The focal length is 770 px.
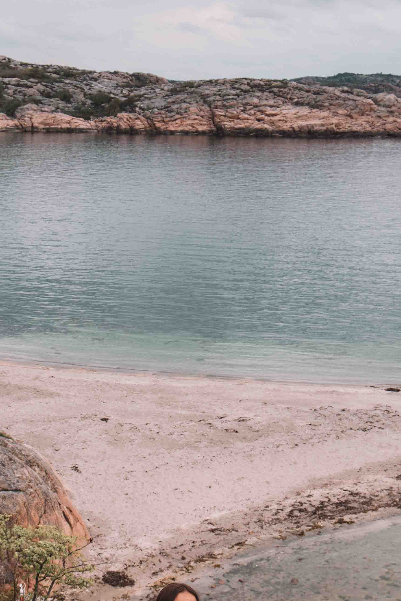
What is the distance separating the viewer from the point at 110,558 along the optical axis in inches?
642

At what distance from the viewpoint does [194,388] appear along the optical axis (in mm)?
28730

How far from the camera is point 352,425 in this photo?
80.2ft

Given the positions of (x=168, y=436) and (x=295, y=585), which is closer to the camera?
(x=295, y=585)

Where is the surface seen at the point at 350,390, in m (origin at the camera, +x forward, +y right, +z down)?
(28.72, 5.66, 3.45)

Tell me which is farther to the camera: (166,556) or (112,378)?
(112,378)

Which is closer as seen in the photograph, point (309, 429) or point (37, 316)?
point (309, 429)

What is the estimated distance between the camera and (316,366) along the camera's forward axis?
32.8m

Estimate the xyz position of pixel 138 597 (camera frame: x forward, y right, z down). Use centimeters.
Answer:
(1475, -121, 582)

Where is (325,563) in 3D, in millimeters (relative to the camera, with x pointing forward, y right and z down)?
(16056, 2664, 5622)

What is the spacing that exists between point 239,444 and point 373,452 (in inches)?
155

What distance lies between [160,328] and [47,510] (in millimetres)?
23591

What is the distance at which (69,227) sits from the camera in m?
67.5

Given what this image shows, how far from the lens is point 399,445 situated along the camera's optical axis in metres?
22.8

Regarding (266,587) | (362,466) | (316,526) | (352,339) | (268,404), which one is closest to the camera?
(266,587)

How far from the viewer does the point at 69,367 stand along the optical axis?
3275cm

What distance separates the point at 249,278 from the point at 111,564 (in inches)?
1354

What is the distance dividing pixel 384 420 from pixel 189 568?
36.3ft

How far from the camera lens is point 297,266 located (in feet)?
174

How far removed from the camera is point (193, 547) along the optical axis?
16.9m

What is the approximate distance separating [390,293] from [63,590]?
34.0 metres

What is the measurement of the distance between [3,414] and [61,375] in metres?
5.77

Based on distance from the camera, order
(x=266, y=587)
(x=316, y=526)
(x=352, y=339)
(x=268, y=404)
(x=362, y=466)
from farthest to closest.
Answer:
(x=352, y=339) → (x=268, y=404) → (x=362, y=466) → (x=316, y=526) → (x=266, y=587)
